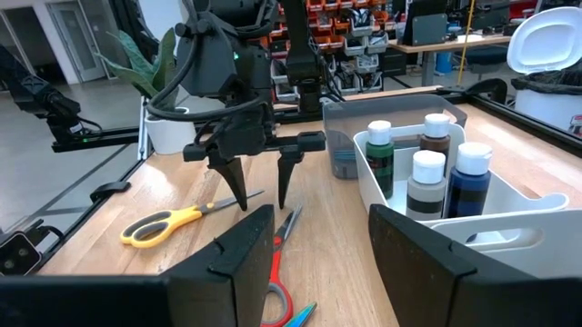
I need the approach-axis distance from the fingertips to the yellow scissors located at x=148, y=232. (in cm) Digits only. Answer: 22.2
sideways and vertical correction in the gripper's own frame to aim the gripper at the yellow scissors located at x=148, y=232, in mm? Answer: 192 to the left, 155 down
